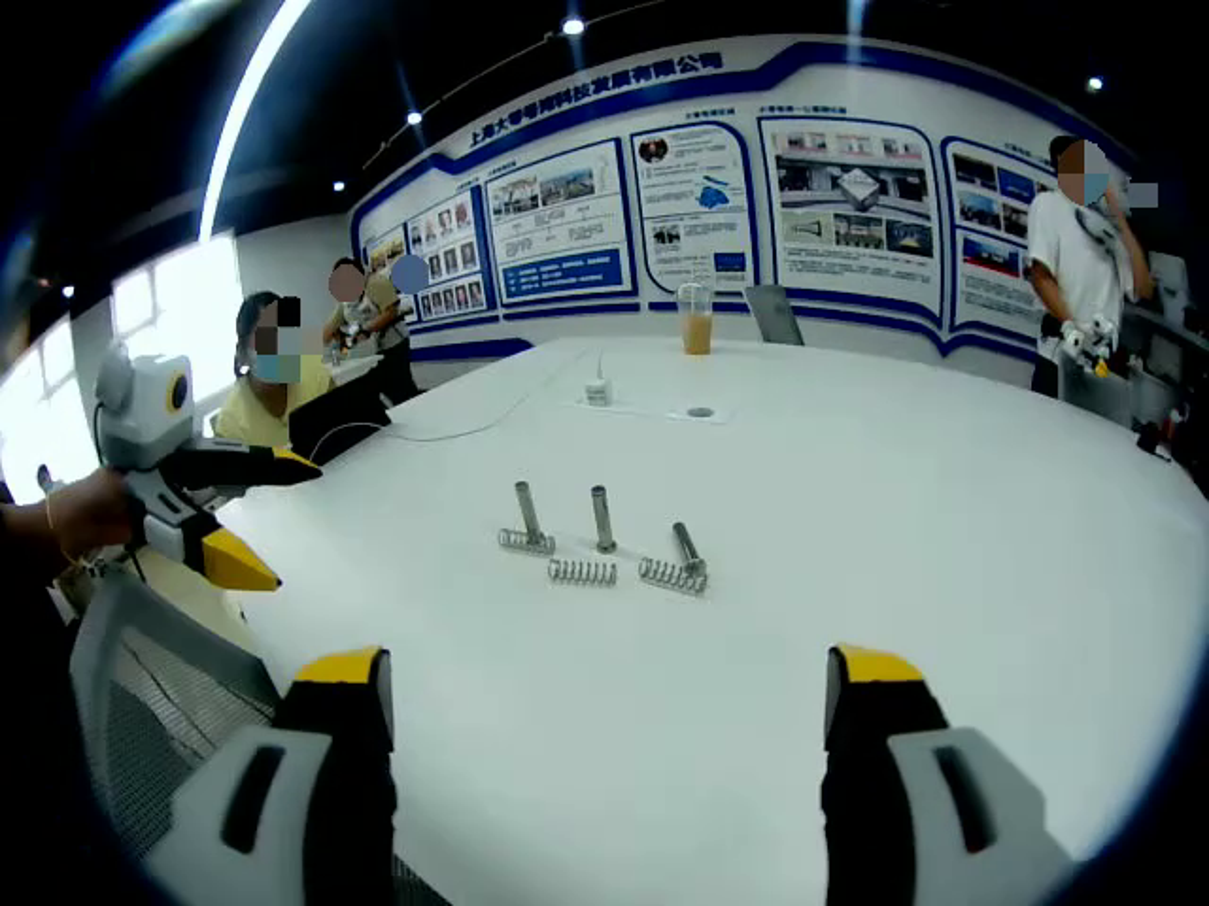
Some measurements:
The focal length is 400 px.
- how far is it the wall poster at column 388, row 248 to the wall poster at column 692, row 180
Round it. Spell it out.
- Three hundred twenty-two centimetres.
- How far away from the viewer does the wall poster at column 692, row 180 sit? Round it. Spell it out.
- One hundred seventy-seven centimetres.
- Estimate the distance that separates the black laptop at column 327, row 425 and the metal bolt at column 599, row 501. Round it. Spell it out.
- Fifty-nine centimetres.
